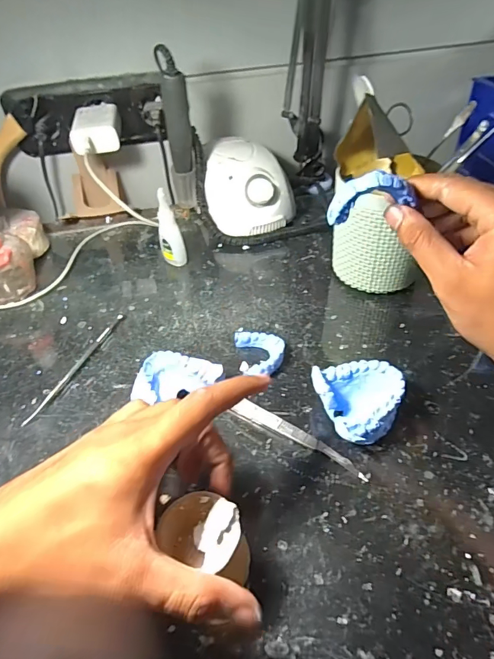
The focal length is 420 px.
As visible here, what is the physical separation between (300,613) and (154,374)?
0.639ft

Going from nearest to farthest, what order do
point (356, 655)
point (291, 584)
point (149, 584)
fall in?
point (149, 584) < point (356, 655) < point (291, 584)

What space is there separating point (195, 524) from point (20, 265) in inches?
13.06

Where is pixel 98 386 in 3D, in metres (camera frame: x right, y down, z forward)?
(-0.129, 0.050, 0.360)

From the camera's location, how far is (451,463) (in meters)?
0.292

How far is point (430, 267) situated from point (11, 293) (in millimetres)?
411

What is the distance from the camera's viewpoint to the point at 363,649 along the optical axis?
8.72 inches

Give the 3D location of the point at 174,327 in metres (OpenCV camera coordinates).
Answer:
(-0.072, -0.002, 0.409)

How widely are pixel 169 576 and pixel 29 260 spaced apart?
1.220 feet

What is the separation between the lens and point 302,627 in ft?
0.750

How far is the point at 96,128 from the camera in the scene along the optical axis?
476mm

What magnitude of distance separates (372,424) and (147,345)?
0.216 m

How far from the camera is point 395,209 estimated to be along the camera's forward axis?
0.274m

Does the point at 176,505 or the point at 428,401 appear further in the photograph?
the point at 428,401

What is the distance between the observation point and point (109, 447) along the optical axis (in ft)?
0.689

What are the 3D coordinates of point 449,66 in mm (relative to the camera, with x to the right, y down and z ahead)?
(261, -339, 535)

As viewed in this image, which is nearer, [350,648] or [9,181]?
[350,648]

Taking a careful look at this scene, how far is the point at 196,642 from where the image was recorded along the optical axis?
0.748 feet

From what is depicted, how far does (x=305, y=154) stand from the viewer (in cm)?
54.0

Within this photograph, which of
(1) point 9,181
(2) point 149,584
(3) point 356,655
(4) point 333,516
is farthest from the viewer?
(1) point 9,181

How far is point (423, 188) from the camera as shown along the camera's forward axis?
26.4 centimetres

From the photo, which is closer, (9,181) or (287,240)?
(287,240)

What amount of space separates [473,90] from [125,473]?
2.015ft
